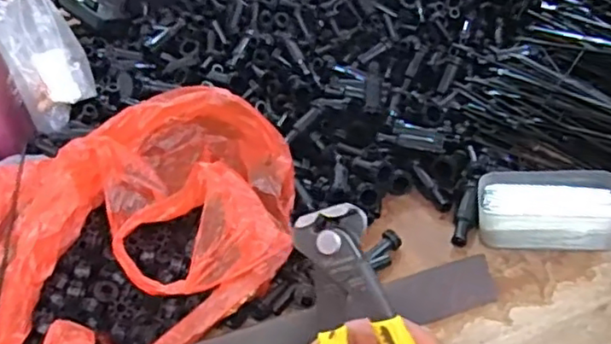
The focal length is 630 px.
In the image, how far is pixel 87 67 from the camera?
0.707 metres

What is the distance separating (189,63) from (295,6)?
140 millimetres

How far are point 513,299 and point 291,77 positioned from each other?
13.50 inches

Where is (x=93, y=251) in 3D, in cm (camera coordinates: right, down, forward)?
(-17.6, 6.6, 54.1)

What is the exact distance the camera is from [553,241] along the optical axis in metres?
0.513

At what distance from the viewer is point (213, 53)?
73.0 cm

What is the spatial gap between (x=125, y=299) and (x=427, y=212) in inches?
10.73

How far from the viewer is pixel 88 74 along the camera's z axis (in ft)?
2.318

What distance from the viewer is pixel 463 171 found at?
59.0 centimetres

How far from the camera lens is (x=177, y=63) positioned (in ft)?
2.415

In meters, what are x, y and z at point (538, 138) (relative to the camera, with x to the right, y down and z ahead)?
(0.225, -0.032, 0.599)

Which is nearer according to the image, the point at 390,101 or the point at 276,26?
the point at 390,101

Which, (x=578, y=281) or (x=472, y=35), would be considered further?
(x=472, y=35)

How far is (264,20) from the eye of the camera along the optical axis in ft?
2.515

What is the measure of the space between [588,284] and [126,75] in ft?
1.669

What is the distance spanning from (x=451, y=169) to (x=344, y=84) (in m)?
0.164

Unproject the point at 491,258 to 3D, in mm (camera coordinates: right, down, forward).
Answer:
(156, 72, 521)

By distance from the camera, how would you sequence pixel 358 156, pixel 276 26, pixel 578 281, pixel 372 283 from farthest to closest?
1. pixel 276 26
2. pixel 358 156
3. pixel 578 281
4. pixel 372 283

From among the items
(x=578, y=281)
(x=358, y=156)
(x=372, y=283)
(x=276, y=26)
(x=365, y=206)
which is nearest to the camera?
(x=372, y=283)

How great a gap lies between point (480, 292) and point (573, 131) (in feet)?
0.676

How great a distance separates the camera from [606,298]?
0.470 m

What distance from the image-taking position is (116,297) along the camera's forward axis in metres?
0.516

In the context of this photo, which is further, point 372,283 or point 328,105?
point 328,105
